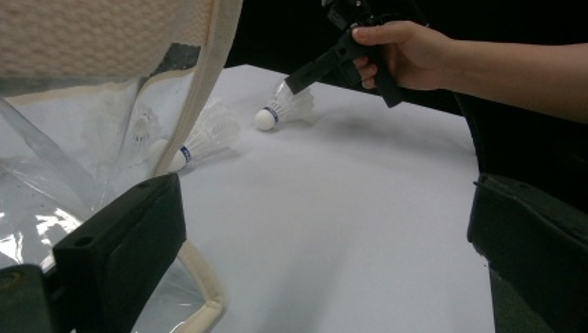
| the point at (13, 221) camera range | 19.6 cm |
| distance between the point at (244, 168) and the point at (333, 114) | 22.3 cm |
| depth reading for the point at (244, 168) | 29.4 cm |
| Euclidean distance the point at (254, 253) to the point at (13, 221) | 15.9 cm |
| the point at (333, 114) camera depth | 46.9 cm |
| the point at (254, 253) vs the point at (260, 99) farther | the point at (260, 99) |
